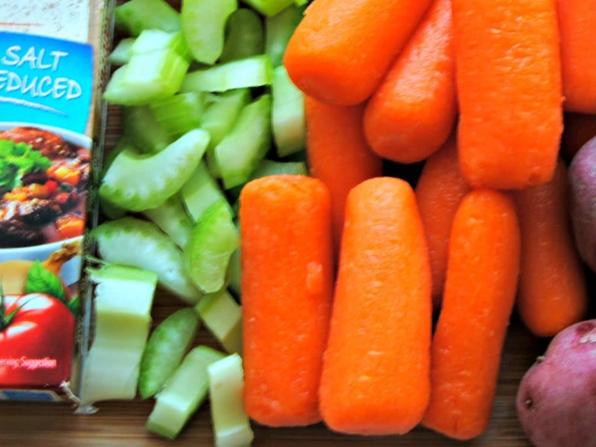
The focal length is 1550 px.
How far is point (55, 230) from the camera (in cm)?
34.6
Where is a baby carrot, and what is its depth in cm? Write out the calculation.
Location: (377, 316)
Endpoints: (370, 434), (385, 176)
Apparent size = sqrt((385 - 370)**2 + (434 - 176)**2) = 258 px
Actual size ~ 5.5 cm
Depth = focal length * actual size / apparent size = 1550 * 5.5 / 258 = 33.0 cm
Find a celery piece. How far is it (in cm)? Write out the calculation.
Location: (116, 332)
Endpoints: (106, 400), (128, 265)
Apparent size = sqrt((128 - 106)**2 + (400 - 265)**2) = 137 px
Actual size ~ 3.0 cm
Depth = focal length * actual size / apparent size = 1550 * 3.0 / 137 = 33.9 cm
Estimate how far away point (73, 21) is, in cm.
35.9
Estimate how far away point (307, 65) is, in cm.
33.9
